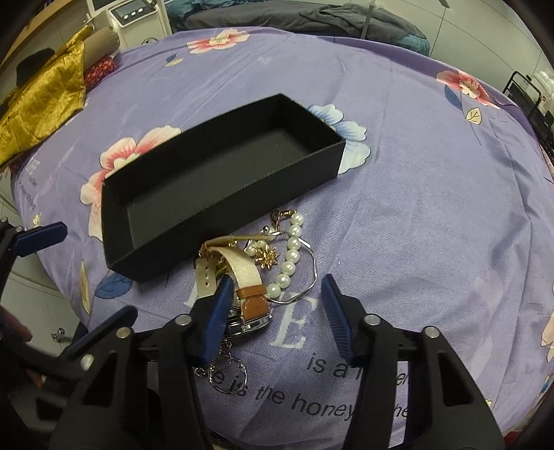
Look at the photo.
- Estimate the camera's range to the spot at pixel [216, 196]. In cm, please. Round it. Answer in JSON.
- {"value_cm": 18}
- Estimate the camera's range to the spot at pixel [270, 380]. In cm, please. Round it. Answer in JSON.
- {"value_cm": 11}
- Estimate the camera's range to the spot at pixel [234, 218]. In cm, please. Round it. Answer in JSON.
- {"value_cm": 15}
